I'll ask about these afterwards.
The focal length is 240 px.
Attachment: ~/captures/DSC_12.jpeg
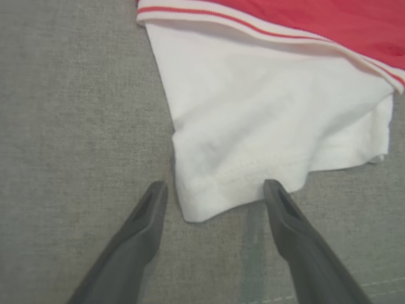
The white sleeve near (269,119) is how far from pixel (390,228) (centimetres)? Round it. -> About 9 centimeters.
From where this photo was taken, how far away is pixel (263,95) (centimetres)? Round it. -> About 12 centimeters.
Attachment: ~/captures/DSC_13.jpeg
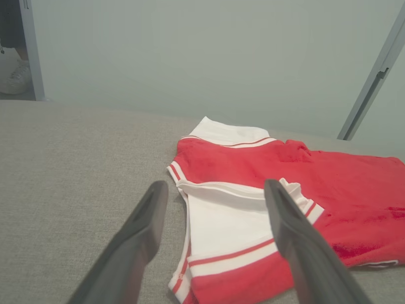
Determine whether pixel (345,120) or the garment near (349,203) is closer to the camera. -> The garment near (349,203).
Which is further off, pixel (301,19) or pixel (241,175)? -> Pixel (301,19).
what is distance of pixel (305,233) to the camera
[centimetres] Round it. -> About 7 centimeters.
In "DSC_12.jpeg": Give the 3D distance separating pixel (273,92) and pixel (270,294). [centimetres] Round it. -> About 10 centimeters.
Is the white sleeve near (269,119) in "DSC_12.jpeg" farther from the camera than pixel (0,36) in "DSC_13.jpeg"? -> No.
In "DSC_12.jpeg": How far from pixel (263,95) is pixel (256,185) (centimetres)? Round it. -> About 5 centimeters.
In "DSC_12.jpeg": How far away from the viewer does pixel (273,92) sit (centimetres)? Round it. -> About 12 centimeters.
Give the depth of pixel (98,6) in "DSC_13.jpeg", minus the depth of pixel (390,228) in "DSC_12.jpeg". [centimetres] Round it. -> 52 centimeters.
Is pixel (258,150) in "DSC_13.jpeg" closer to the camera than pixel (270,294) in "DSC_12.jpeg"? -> No.
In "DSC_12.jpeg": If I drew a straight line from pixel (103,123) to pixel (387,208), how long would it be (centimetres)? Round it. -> About 15 centimeters.
